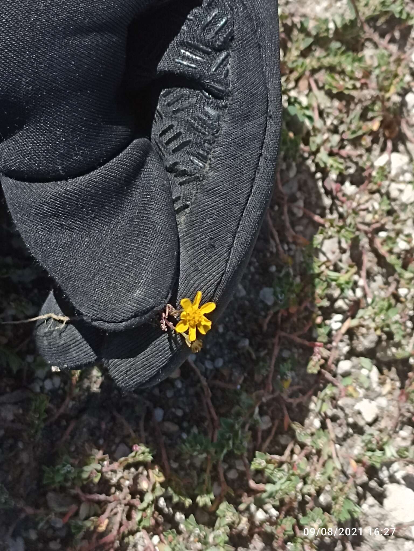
the surface at (386, 138) or the yellow flower farther away: The surface at (386, 138).
distance between the surface at (386, 138) and the yellow flower at (194, 317): 0.137 m.
camera depth of the surface at (389, 126): 0.336 m.
